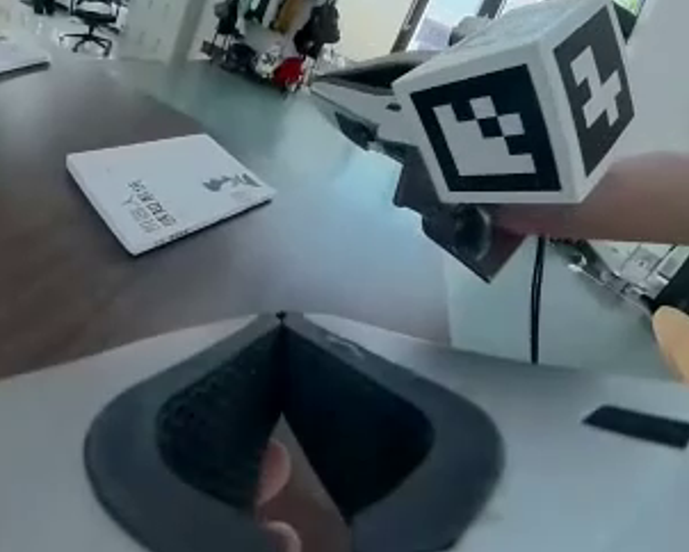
Compared with point <252, 87>, is point <498, 338> farther from the camera?
(A) Yes
(B) No
(B) No
How far is point <327, 236> from where the picture was taken?
(A) 2.0 m
(B) 1.3 m
(C) 0.5 m
(D) 0.8 m
(C) 0.5 m
From point <183, 46>, how far is point <252, 87>?
(A) 2.3 m
(B) 1.1 m
(C) 10.1 m
(D) 4.8 m
(B) 1.1 m
What distance separates point <30, 295> from point <167, 78>?
(A) 6.0 m
(B) 3.2 m
(B) 3.2 m
